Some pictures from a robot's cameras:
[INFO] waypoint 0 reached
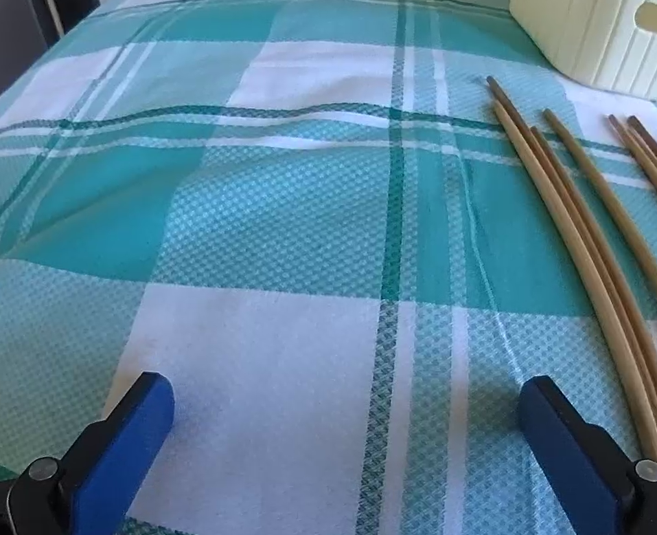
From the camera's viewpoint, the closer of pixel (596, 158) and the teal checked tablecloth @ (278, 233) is the teal checked tablecloth @ (278, 233).
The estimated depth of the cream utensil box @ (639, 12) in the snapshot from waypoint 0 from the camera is 15.5 cm.
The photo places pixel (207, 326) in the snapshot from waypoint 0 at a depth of 12.4 cm.
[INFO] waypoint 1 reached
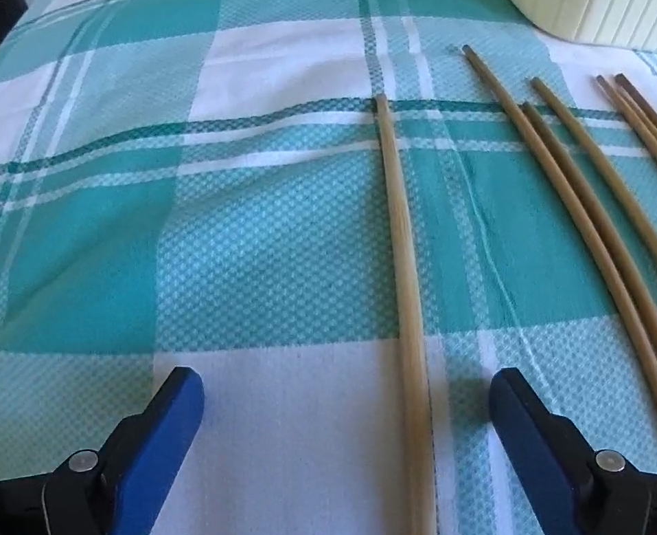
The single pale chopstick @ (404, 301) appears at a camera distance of 12.6 cm.
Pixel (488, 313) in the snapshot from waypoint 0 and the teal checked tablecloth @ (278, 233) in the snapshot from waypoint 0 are 7.4 cm apart.
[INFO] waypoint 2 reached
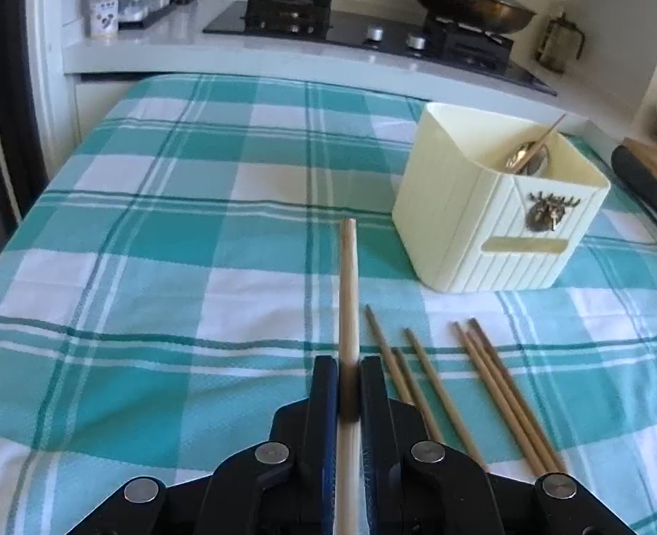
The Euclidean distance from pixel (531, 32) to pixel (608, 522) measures 145.1 cm.
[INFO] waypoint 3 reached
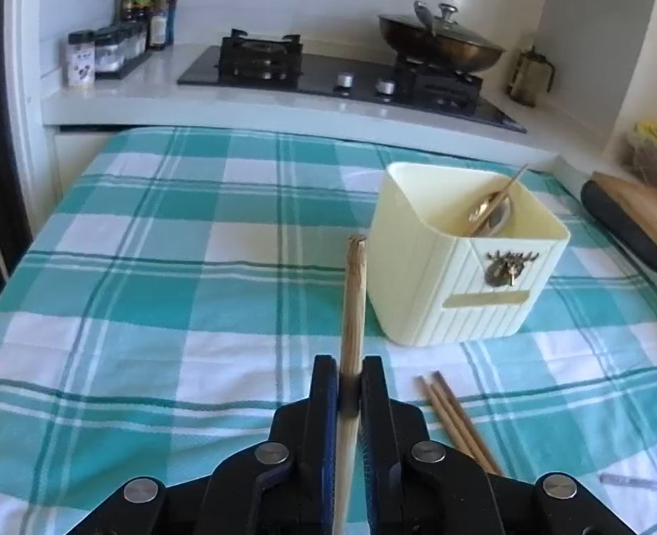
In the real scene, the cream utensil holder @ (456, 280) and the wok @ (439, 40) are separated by 68.7 cm, point to point.
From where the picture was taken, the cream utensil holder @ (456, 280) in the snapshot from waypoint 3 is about 33.1 cm away.
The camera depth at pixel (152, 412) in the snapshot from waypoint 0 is 9.7 cm.
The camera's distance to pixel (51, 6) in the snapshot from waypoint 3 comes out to 53.3 cm.
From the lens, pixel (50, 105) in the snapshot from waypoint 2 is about 59.1 cm away.
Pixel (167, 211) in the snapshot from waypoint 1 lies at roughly 14.4 cm from the camera.
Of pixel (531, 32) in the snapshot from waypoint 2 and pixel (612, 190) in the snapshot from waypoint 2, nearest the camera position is pixel (612, 190) in the snapshot from waypoint 2.
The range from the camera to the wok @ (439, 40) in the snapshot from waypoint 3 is 78.9 cm.
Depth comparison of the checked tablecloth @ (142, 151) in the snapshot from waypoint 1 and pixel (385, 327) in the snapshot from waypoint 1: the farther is the checked tablecloth @ (142, 151) in the snapshot from waypoint 1.
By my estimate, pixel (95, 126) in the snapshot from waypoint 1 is 16.8 cm from the camera.
